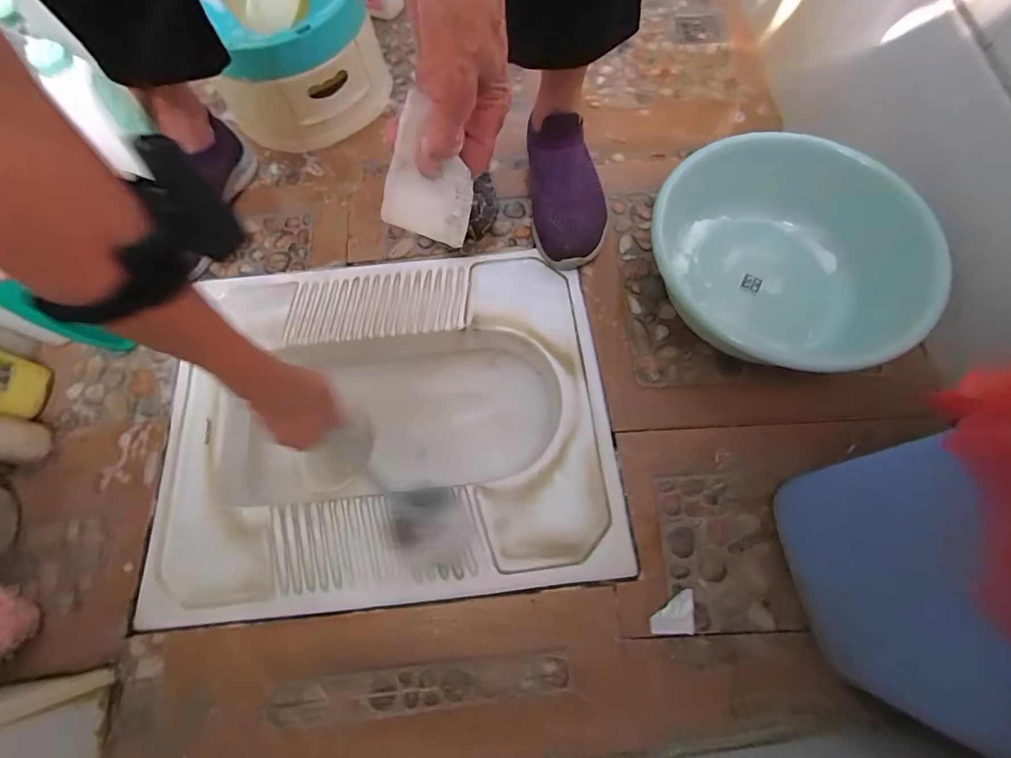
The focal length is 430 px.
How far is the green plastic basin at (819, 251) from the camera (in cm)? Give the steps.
Endpoints: (652, 251), (950, 251)
Real size ≈ 35.7 cm
Size in the image = 950 − 652 = 298 px
Depth = focal length × real size ÷ size in the image = 430 × 35.7 ÷ 298 = 51.5 cm
